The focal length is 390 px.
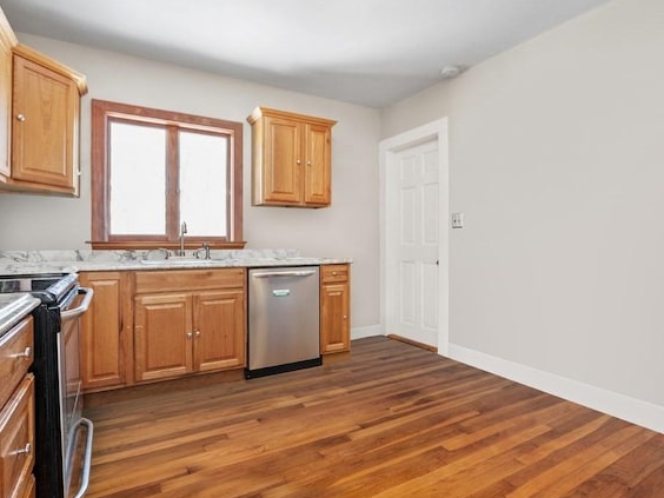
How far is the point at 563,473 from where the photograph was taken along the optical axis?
5.88 feet

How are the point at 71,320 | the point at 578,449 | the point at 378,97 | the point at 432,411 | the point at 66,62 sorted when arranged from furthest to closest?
the point at 378,97 > the point at 66,62 > the point at 432,411 > the point at 578,449 > the point at 71,320

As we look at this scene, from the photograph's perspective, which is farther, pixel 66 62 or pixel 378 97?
pixel 378 97

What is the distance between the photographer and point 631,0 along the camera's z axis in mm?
2299

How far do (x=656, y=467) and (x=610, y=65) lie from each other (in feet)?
7.37

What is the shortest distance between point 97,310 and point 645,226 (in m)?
3.35

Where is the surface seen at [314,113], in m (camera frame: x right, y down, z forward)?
(-0.18, -1.41, 4.04)

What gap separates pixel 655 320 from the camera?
7.30ft

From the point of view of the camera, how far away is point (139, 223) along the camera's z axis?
321 cm

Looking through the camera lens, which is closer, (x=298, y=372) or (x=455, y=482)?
(x=455, y=482)

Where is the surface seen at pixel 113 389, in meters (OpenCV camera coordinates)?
(-1.42, 0.91, 2.58)

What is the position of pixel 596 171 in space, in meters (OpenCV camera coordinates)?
(1.69, -0.50, 2.49)

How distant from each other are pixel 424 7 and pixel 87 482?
3042mm

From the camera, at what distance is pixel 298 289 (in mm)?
3209

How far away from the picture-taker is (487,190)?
125 inches

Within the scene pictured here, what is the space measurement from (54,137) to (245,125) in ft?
5.07

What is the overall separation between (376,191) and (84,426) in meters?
3.31

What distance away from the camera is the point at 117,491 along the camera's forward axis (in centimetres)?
166

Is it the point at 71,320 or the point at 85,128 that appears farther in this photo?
the point at 85,128

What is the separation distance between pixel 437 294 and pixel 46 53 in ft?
12.3

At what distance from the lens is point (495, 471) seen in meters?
1.81

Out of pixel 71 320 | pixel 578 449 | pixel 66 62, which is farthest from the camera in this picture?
pixel 66 62

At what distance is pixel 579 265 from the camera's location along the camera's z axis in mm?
2587
